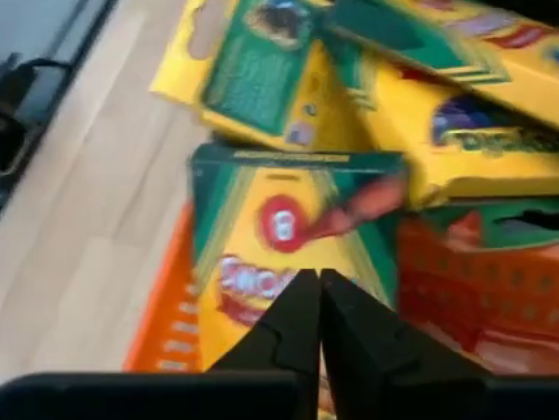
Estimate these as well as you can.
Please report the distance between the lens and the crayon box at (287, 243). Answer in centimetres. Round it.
Looks like 12 centimetres.
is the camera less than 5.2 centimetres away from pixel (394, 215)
No.
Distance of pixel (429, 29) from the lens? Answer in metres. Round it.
I'd say 0.13 metres.
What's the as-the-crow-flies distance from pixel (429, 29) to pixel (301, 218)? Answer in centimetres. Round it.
Roughly 7 centimetres in a straight line.
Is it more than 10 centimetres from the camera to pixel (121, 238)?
Yes.
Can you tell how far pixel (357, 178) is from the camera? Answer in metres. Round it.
Its depth is about 0.11 metres.
